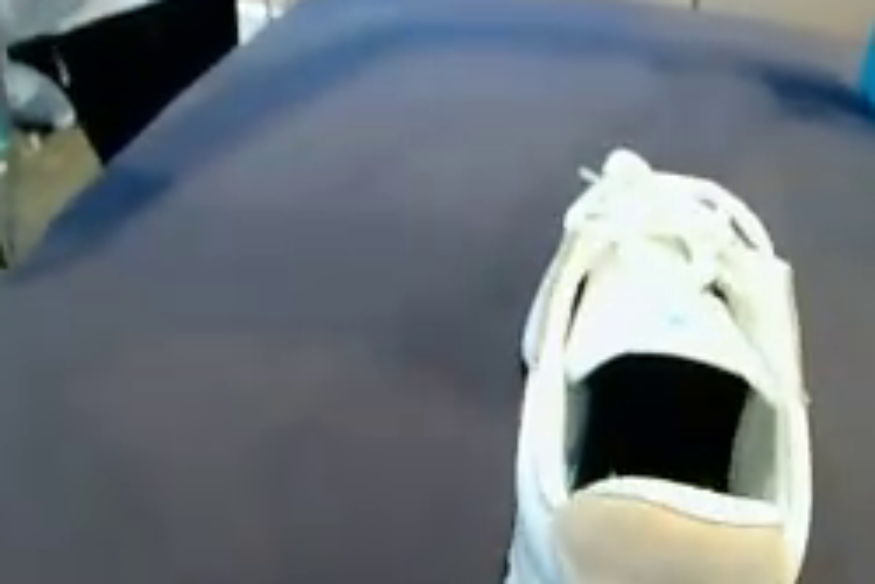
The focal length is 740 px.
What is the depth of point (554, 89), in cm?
60.5
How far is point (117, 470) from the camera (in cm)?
28.7
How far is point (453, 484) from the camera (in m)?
0.295
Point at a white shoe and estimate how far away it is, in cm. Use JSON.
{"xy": [691, 358], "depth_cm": 20.3}
